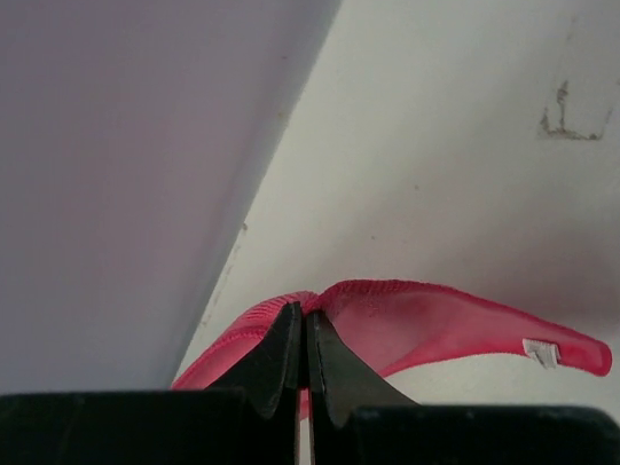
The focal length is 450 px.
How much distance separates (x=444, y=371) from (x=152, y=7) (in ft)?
1.414

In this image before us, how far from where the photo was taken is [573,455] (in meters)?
0.030

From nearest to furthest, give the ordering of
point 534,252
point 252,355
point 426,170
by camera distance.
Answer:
1. point 252,355
2. point 534,252
3. point 426,170

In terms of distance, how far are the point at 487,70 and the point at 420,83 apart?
65 millimetres

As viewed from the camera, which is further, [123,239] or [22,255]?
[123,239]

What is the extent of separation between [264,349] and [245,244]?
0.565 meters

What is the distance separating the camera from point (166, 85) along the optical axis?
47.2cm

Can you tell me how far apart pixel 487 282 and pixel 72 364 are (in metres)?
0.683

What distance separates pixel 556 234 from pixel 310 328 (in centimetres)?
29.3

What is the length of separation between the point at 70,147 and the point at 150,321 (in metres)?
0.402

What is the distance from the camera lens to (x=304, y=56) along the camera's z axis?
0.540 metres

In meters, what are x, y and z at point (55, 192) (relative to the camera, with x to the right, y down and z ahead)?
(-0.276, -0.043, 0.488)

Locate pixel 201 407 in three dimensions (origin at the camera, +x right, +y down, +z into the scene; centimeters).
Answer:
(-0.8, 1.3, 3.3)

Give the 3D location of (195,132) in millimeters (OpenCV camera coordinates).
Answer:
(-135, -118, 536)

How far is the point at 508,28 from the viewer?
0.353 m

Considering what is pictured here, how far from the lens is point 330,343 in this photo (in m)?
0.104

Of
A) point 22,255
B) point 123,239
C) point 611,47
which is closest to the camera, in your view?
point 611,47

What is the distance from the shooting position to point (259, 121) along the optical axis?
58.6 cm

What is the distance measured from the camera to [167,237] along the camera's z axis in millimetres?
644

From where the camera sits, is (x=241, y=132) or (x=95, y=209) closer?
(x=95, y=209)

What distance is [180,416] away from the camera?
3.2 centimetres

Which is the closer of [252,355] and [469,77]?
[252,355]

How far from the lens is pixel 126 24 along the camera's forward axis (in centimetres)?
40.7
